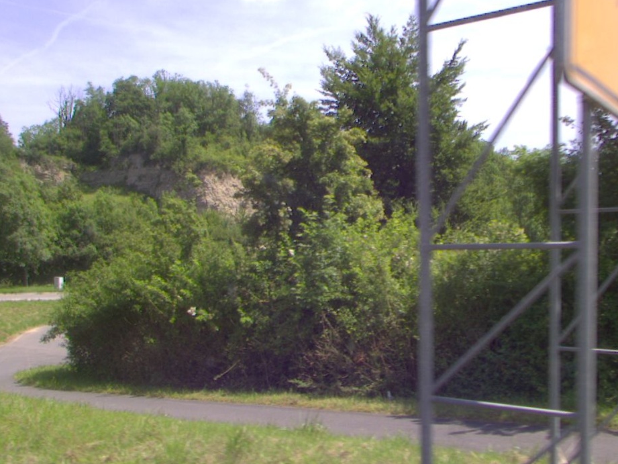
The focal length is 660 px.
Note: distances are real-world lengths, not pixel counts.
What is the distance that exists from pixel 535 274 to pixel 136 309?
10.9 meters

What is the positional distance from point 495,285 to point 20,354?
2452 centimetres

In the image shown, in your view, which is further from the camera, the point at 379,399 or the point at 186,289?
the point at 186,289

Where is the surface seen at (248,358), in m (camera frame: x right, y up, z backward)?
(-1.41, -2.83, -15.25)

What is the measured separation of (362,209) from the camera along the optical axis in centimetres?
1658

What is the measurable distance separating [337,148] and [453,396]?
23.9ft

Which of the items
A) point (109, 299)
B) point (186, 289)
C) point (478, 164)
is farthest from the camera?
point (109, 299)

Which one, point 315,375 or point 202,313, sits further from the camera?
point 202,313

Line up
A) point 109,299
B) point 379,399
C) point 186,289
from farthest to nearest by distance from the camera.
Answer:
point 109,299, point 186,289, point 379,399

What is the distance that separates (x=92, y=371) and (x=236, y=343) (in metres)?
6.76

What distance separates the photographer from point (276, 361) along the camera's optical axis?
47.9 ft

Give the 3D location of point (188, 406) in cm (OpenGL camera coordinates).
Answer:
(-245, -342, -1328)

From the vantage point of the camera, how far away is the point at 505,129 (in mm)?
2982

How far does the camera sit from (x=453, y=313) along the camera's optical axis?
1185 centimetres

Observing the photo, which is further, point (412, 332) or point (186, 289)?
point (186, 289)

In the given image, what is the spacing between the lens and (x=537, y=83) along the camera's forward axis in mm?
2752

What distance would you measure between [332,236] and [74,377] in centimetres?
1058

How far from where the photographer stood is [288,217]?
1574 cm

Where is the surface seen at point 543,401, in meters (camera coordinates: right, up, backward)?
(3.72, -2.59, -10.17)

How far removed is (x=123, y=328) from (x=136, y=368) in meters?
1.30

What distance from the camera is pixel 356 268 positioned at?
1417cm

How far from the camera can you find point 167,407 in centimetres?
1328

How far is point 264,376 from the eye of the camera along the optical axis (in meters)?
14.8
